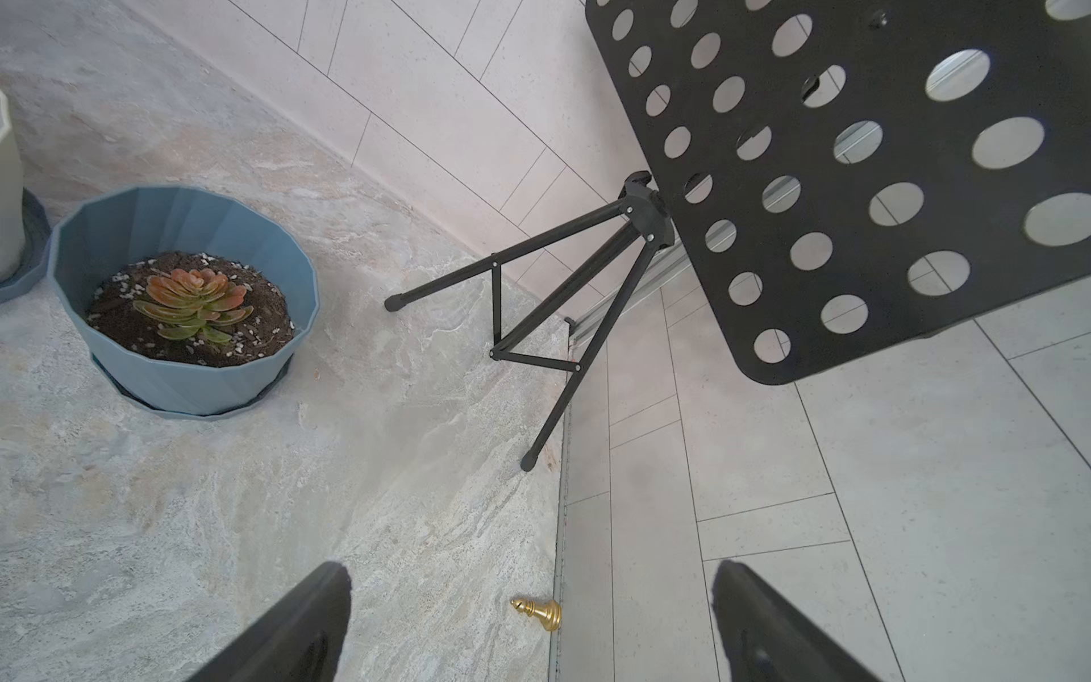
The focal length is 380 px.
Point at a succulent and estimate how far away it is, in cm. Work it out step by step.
Location: (199, 296)
Edge pixels: (190, 337), (196, 270)
Size in pixels = √((196 - 190)² + (337 - 270)²) = 67 px
Physical size ≈ 4.9 cm
Distance = focal length · physical size / size in pixels = 380 · 4.9 / 67 = 27.8 cm
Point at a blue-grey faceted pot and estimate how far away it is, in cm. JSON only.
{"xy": [138, 223], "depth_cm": 27.4}
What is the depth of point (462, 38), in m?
0.451
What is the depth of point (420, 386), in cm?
47.4
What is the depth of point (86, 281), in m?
0.256
